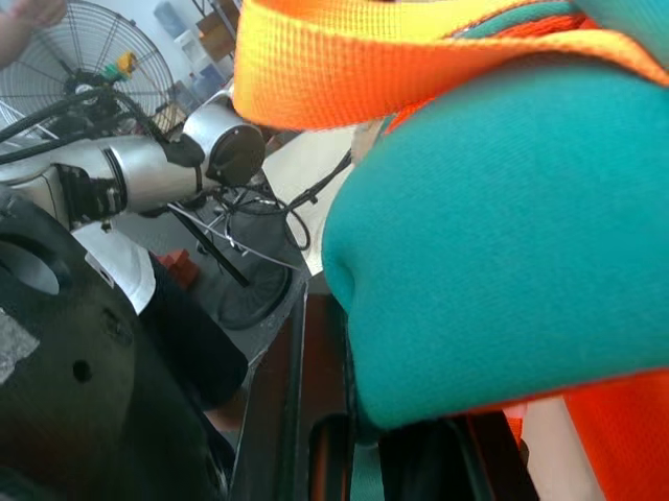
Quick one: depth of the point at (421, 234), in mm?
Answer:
approximately 54 mm
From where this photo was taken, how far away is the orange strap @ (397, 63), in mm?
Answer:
approximately 59 mm
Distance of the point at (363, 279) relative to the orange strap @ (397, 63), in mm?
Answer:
approximately 31 mm
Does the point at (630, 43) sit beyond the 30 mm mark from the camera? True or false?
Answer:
true
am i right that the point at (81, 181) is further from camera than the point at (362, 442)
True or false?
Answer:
true
